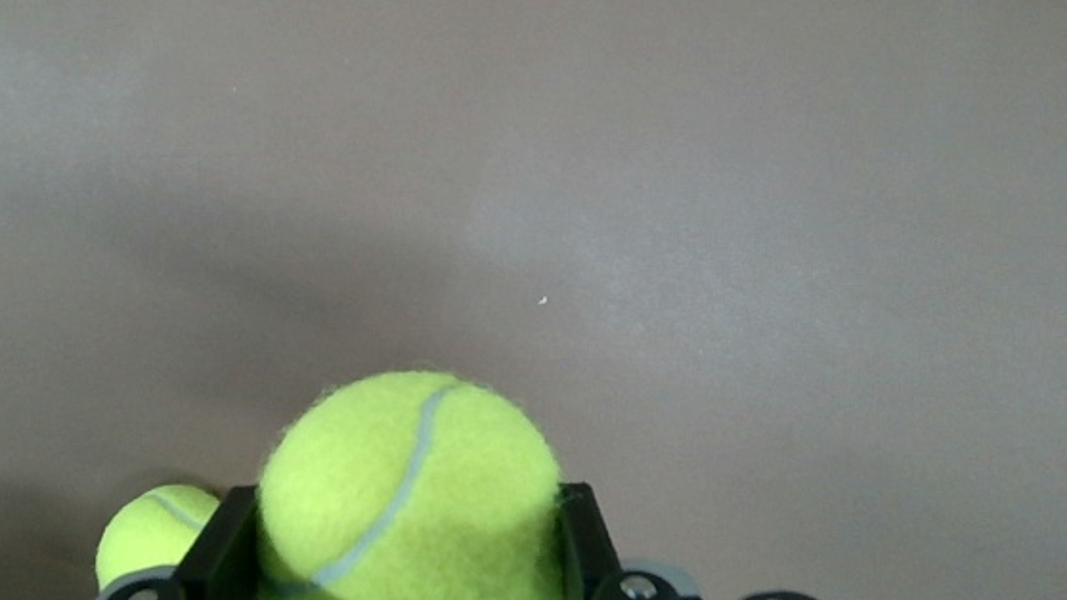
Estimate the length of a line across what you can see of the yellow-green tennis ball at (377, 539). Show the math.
True span ≈ 5.5 cm
Opposite edges: (261, 541), (556, 536)
Span in the image = √((556 − 261)² + (541 − 536)²) = 295 px
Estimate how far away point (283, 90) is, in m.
0.41
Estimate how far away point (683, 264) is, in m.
0.40
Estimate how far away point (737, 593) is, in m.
0.39
